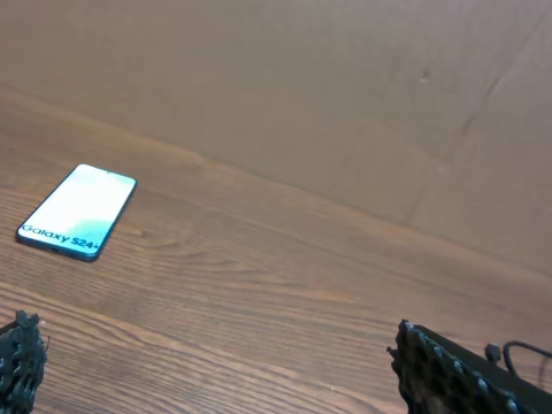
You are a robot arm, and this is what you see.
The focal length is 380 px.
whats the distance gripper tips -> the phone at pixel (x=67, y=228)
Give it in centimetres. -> 29.5 cm
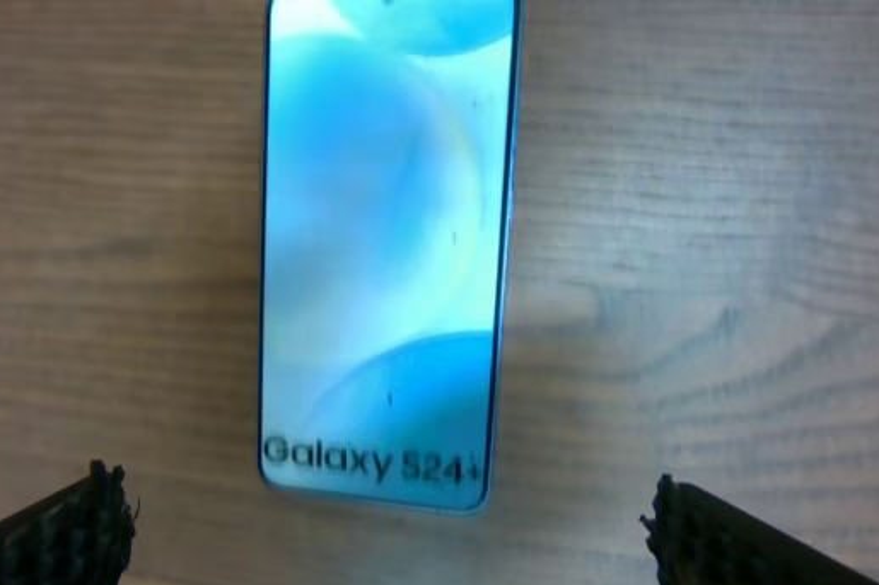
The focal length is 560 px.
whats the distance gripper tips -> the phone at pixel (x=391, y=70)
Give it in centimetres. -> 12.3 cm
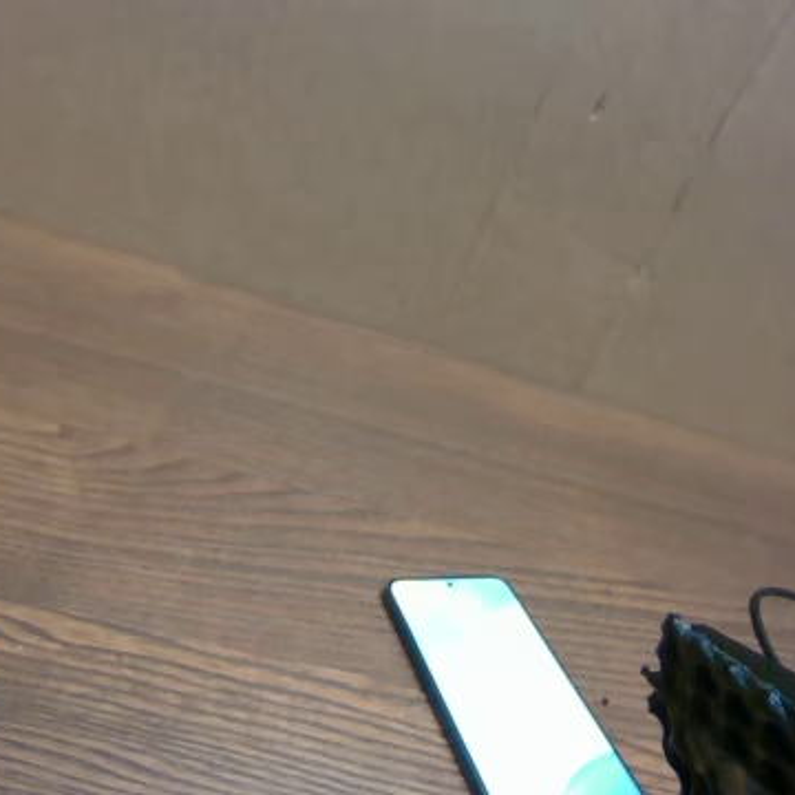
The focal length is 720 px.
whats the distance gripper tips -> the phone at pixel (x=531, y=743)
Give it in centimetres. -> 24.9 cm
